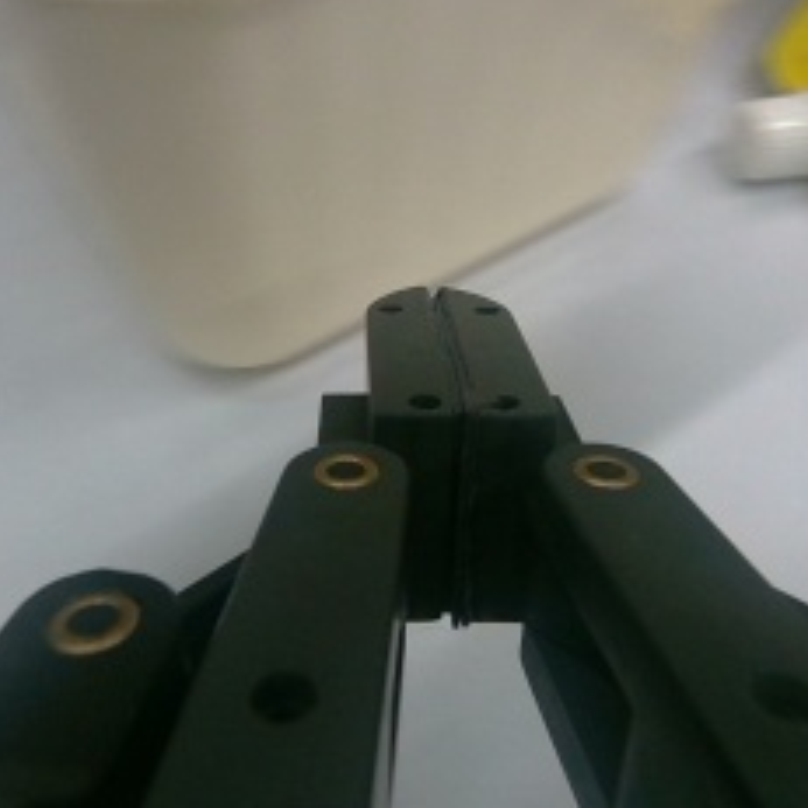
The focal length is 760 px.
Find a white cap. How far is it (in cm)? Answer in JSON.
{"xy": [788, 134], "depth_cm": 18.5}
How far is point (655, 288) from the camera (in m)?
0.178
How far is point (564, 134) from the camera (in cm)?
15.9
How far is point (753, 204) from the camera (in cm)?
19.4
